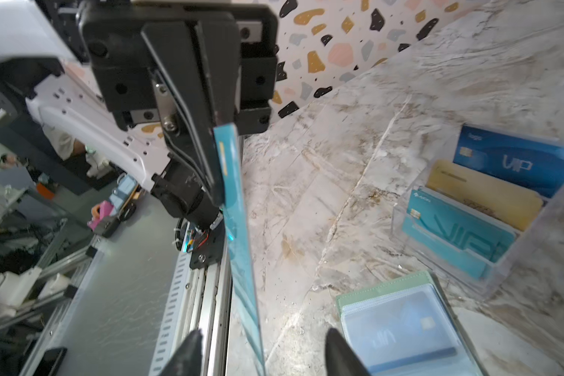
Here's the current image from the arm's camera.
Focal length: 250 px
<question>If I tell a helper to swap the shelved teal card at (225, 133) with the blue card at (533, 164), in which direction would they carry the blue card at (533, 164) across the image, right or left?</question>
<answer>Left</answer>
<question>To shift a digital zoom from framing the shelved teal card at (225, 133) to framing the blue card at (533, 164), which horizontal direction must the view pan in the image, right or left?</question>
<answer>Right</answer>
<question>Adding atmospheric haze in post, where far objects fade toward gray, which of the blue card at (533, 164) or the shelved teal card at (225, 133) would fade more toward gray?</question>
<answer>The blue card</answer>
